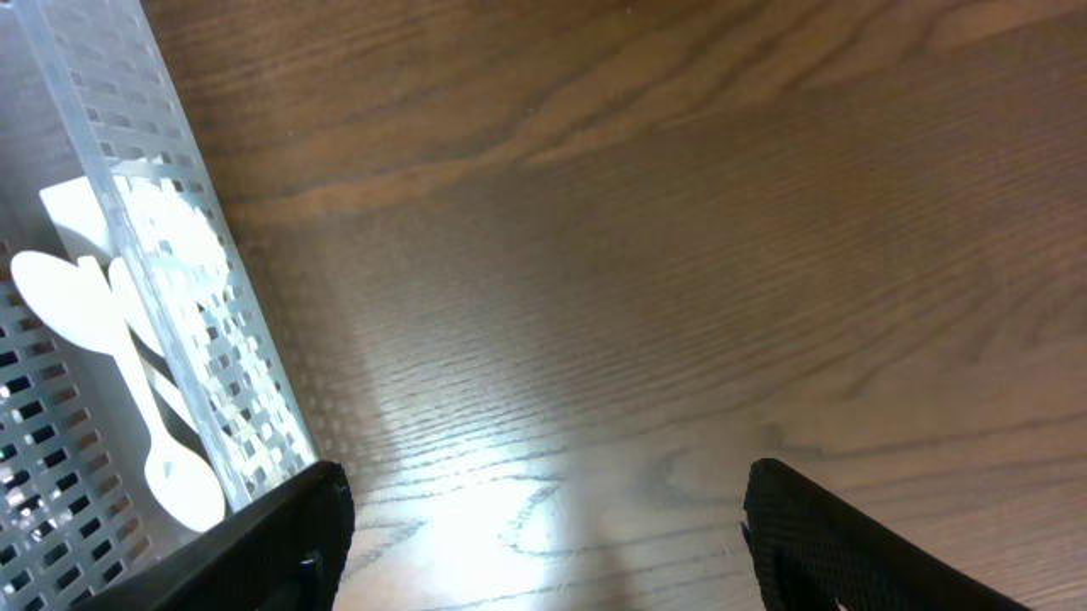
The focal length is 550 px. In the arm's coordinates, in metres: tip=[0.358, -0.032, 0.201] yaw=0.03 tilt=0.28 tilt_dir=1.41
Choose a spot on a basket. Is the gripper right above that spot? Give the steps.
Basket: at (146, 255)
Spot straight below the gripper: (519, 307)
Offset right in the image ≈ -0.144 m
Offset up in the image ≈ 0.034 m
Image right, in the arm's axes = (cos(yaw), sin(yaw)) = (cos(0.03), sin(0.03)) = (1.000, 0.030)
Image up, in the arm's axes = (-sin(yaw), cos(yaw)) = (-0.030, 1.000)
Move = offset right × image right + offset up × image up = -0.144 × (1.000, 0.030) + 0.034 × (-0.030, 1.000) = (-0.145, 0.030) m
Target = tip + move = (0.358, -0.032) + (-0.145, 0.030) = (0.213, -0.002) m
Length of the move = √((-0.145)² + 0.030²) = 0.148 m
Lined up (within 0.02 m)? 0.148 ≥ 0.02, so no
